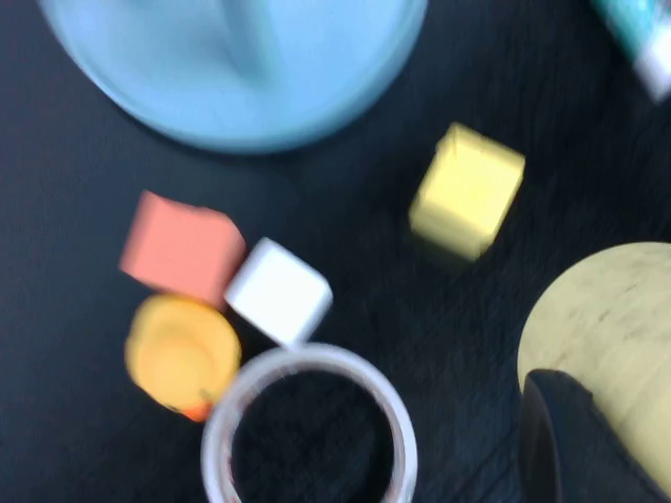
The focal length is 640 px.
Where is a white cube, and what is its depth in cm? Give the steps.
Pixel: (278, 293)
Endpoints: (256, 328), (303, 261)
Size in pixels = √((303 − 256)² + (328 − 261)²) = 82 px
Physical size ≈ 3.8 cm
Depth = focal length × physical size / size in pixels = 640 × 3.8 / 82 = 29.7 cm
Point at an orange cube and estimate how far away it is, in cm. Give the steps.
Pixel: (179, 245)
Endpoints: (172, 290), (197, 208)
Size in pixels = √((197 − 172)² + (290 − 208)²) = 86 px
Physical size ≈ 4.0 cm
Depth = focal length × physical size / size in pixels = 640 × 4.0 / 86 = 29.8 cm
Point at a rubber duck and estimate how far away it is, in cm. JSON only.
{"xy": [184, 350], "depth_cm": 28.0}
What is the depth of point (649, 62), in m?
0.318
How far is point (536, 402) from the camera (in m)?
0.109
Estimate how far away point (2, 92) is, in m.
0.337
